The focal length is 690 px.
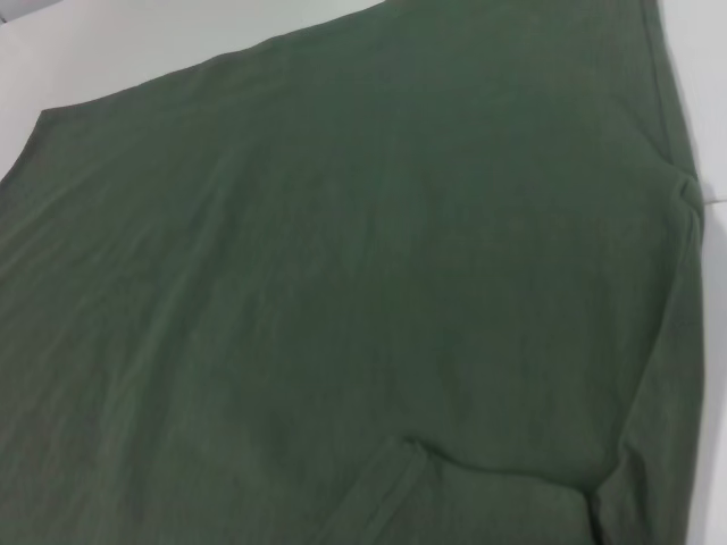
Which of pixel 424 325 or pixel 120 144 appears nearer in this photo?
pixel 424 325

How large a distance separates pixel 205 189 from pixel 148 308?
0.342ft

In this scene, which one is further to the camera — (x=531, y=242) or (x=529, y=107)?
(x=529, y=107)

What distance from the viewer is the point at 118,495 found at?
0.297 m

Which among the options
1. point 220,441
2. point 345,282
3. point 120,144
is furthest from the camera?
point 120,144

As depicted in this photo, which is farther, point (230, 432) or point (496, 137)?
point (496, 137)

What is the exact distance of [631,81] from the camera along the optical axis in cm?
36.1

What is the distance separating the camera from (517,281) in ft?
0.969

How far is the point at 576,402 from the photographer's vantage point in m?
0.246

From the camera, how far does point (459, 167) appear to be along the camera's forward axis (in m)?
0.367

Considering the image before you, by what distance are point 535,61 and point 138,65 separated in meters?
0.418

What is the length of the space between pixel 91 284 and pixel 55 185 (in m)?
0.162

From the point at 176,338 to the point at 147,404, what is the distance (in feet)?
0.129

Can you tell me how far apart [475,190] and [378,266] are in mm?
64

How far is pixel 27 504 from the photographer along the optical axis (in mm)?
314

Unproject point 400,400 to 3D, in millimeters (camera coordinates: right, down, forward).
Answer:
(12, 50, 275)

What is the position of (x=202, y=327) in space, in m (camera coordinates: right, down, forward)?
(-0.086, 0.027, 0.355)

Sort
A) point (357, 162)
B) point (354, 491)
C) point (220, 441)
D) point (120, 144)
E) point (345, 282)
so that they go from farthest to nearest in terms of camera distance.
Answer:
1. point (120, 144)
2. point (357, 162)
3. point (345, 282)
4. point (220, 441)
5. point (354, 491)

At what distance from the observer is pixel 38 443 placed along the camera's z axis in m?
0.340

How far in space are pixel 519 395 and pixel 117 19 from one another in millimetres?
723

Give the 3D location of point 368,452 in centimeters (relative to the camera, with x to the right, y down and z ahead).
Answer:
(0.0, 6.8, 26.5)

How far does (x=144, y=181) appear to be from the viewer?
19.41 inches

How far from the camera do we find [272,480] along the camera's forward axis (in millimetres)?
273
